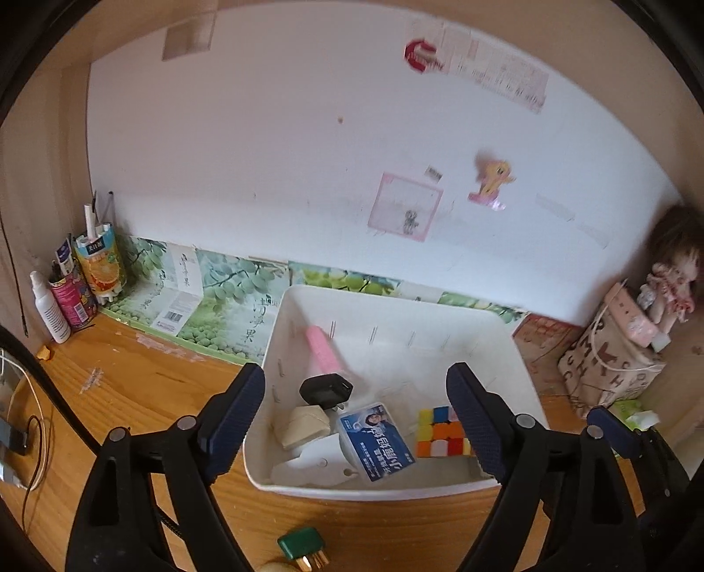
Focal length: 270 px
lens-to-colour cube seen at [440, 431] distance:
23.8 centimeters
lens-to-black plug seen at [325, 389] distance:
26.8 centimeters
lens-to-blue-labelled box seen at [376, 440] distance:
24.9 centimeters
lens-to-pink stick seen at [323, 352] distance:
34.2 centimeters
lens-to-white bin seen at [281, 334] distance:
30.9 centimeters
